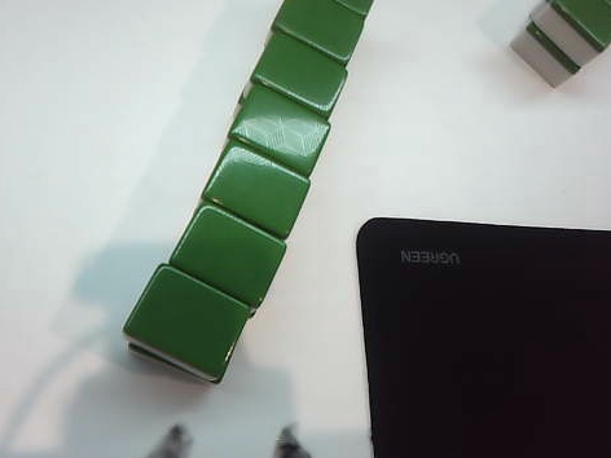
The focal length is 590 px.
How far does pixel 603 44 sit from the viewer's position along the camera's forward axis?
1.196ft

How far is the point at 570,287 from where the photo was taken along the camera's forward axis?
35.3cm

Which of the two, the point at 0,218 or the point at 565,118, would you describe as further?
the point at 565,118

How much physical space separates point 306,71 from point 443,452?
20.2cm

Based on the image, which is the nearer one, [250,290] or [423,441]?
[250,290]

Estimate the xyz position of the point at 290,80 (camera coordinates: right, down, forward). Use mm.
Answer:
(-7, -73, 287)

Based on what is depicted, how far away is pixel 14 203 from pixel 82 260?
4.1 centimetres

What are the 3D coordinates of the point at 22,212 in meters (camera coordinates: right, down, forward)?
(-0.133, -0.008, 0.274)

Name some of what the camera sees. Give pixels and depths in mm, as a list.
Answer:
- mahjong wall (256,184): 266 mm

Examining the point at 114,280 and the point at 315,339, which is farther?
the point at 315,339

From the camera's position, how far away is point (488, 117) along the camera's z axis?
37.9 centimetres

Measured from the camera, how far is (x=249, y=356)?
0.29m

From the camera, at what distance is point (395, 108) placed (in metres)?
0.36

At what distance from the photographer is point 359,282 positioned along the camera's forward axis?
0.32 meters

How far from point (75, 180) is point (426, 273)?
0.19 metres

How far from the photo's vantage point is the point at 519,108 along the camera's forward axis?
1.275ft

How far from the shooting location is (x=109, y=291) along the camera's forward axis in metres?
0.28

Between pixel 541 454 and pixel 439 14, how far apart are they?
27.4cm
